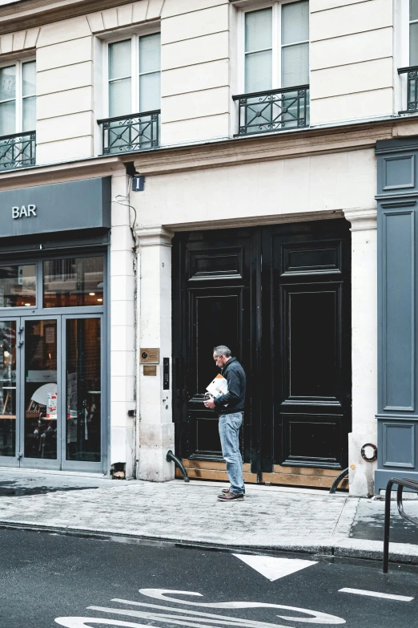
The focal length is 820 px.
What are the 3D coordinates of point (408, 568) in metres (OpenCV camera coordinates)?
(1.61, 2.05, 6.61)

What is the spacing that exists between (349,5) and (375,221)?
2631 mm

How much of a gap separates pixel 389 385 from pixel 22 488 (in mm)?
4925

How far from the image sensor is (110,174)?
11.5 m

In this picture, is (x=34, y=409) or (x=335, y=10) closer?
(x=335, y=10)

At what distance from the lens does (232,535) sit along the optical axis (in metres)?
7.71

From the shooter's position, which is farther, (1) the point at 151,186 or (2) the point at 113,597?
(1) the point at 151,186

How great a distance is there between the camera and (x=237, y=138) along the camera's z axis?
10.3 m

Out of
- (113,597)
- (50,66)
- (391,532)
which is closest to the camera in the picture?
(113,597)

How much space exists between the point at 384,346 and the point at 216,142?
3359mm

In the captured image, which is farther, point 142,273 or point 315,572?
point 142,273

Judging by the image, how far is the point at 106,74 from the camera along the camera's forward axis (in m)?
12.0

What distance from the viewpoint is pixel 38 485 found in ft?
35.7

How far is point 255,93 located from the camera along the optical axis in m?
10.6

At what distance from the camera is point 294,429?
34.1ft

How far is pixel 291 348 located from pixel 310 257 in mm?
1177

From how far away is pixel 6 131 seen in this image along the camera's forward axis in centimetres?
1295

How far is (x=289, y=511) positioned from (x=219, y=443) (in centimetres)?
228

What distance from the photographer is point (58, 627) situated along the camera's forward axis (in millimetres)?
4957

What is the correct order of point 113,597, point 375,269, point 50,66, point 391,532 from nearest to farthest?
point 113,597, point 391,532, point 375,269, point 50,66

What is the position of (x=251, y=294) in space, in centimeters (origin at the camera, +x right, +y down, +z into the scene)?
(55, -25, 1070)

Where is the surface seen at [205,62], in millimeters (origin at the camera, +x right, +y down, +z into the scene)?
(-48, -3327, 10812)

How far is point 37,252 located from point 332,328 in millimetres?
4701
